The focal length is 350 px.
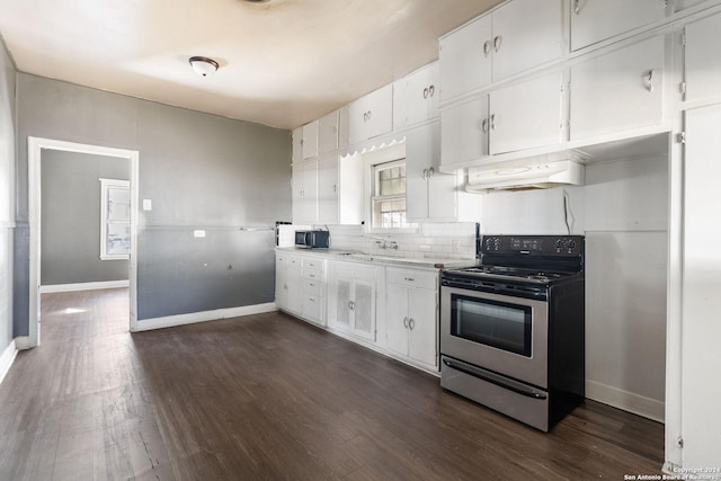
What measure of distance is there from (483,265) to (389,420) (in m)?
1.53

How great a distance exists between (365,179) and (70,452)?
365cm

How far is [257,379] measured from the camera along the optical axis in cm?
288

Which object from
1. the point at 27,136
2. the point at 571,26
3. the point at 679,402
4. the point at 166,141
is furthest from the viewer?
the point at 166,141

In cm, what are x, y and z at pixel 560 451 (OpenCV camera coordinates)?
(110, 116, 195)

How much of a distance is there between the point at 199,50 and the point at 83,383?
291cm

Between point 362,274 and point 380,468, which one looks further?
point 362,274

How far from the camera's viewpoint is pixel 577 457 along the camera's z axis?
6.20 feet

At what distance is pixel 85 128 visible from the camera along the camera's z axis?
3.92 m

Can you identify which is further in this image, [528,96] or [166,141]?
[166,141]

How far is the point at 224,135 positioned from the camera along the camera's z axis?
16.1 ft

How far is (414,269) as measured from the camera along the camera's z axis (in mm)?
3045

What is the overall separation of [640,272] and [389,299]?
1.89 meters

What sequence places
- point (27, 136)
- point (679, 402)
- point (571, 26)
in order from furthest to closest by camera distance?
1. point (27, 136)
2. point (571, 26)
3. point (679, 402)

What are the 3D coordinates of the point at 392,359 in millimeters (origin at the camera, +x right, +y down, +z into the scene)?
(300, 1117, 3312)

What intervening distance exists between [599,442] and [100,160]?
351 inches

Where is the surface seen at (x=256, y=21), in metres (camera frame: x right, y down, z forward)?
(-0.79, -1.65, 2.68)

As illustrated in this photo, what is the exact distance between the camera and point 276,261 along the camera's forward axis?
5328 millimetres

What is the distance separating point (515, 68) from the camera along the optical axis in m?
2.37

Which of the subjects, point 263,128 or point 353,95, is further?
point 263,128

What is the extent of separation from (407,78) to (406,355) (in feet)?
8.67

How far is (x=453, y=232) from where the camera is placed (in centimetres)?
346

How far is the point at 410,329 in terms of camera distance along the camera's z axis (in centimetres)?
309
